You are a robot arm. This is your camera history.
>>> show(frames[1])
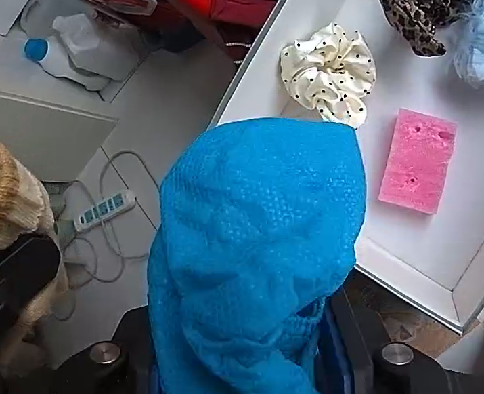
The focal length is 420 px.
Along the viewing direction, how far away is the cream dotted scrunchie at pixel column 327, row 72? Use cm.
around 29.8cm
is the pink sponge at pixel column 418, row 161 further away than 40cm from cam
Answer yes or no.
no
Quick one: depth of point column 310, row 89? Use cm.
around 28.7cm
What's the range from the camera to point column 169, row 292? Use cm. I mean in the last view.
around 8.4cm
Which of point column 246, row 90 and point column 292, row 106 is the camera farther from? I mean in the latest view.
point column 292, row 106
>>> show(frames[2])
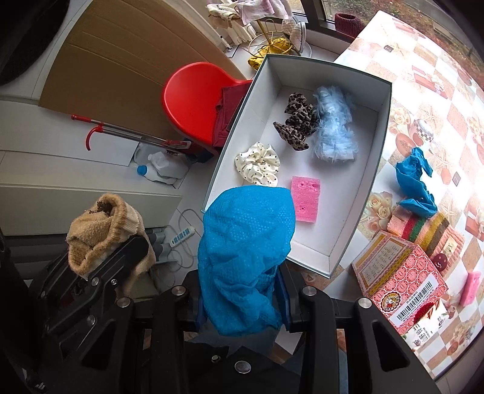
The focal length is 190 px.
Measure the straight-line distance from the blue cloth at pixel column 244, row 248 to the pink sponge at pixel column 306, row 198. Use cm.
around 22.6cm
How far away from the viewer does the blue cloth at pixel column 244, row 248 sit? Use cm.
around 8.0cm
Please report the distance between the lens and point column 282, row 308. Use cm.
around 7.6cm
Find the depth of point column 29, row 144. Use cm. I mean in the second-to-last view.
around 96.7cm
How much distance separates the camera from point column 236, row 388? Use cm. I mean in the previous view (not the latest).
around 7.0cm
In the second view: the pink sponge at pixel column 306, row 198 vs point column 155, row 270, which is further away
point column 155, row 270
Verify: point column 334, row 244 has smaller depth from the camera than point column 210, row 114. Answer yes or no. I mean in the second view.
yes
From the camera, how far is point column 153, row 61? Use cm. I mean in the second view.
around 52.2cm
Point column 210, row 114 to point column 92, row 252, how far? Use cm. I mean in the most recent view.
around 68.2cm
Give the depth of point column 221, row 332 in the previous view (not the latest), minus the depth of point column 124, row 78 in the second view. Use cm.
-42.8cm
